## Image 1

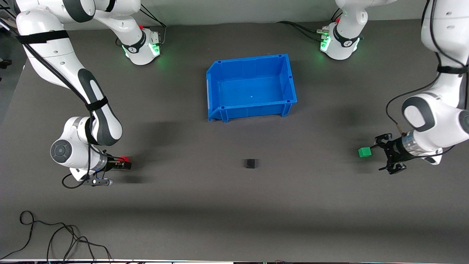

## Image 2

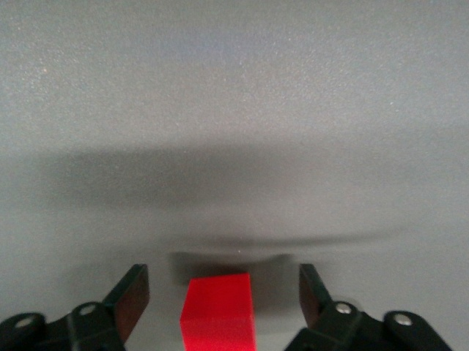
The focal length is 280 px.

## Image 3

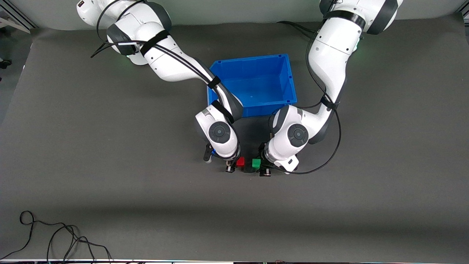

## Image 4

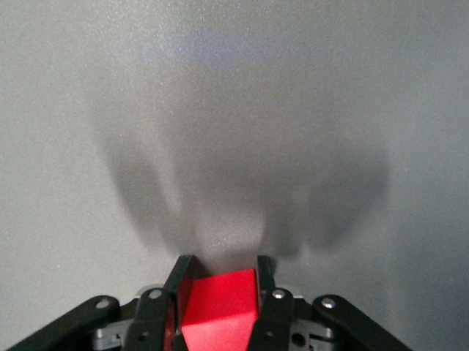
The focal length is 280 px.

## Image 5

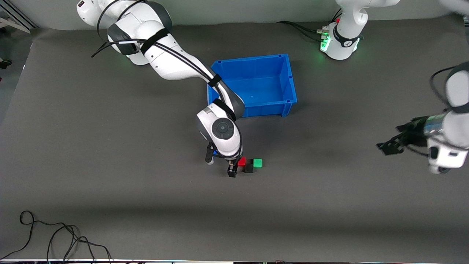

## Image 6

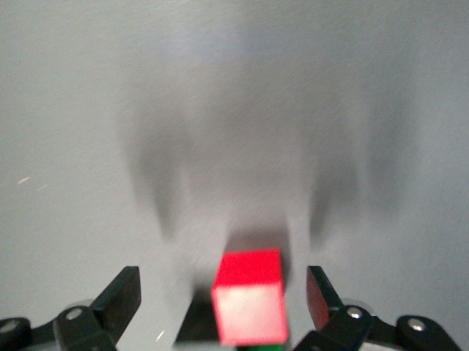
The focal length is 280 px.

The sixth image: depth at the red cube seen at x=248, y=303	5.5 in.
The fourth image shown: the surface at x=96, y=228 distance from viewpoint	5.9 in.
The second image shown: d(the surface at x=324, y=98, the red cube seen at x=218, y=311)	4.6 in.
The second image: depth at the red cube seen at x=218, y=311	5.2 in.
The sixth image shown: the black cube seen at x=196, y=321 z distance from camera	6.7 in.
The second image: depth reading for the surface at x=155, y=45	5.5 in.
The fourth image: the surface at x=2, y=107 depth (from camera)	5.4 in.
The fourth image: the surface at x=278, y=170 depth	5.5 in.
